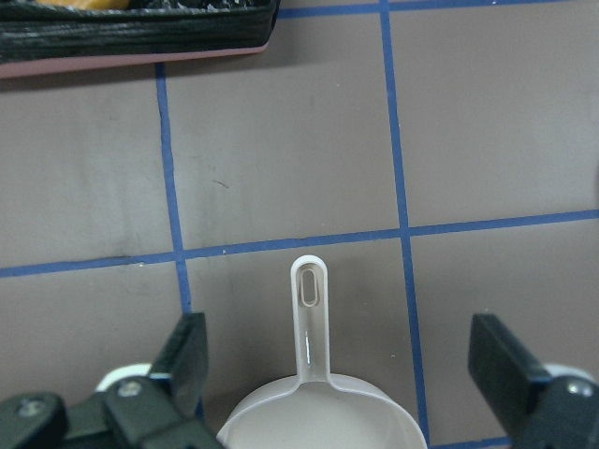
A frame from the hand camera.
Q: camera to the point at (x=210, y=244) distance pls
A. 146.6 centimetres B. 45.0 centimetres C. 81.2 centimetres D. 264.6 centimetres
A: B
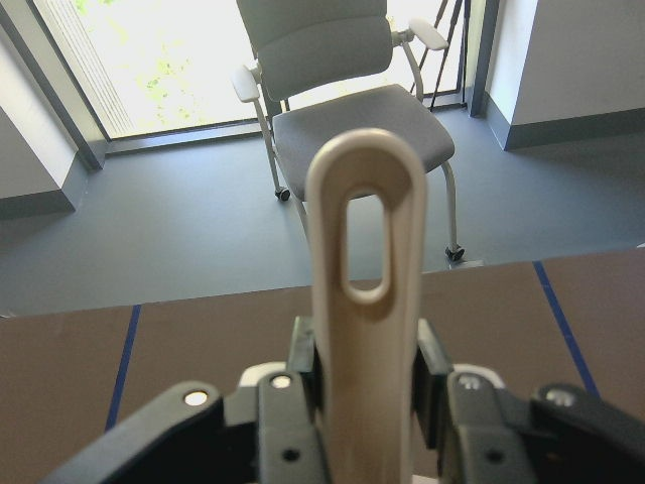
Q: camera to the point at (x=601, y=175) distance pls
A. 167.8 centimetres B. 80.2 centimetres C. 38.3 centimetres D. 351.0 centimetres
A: A
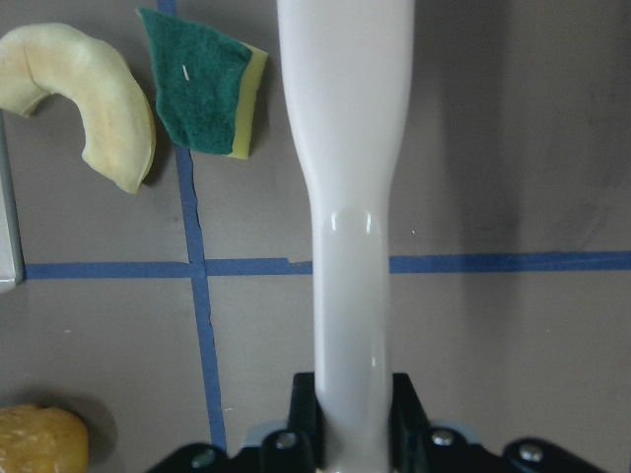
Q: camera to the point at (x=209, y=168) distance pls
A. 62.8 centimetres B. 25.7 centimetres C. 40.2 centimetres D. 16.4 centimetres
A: B
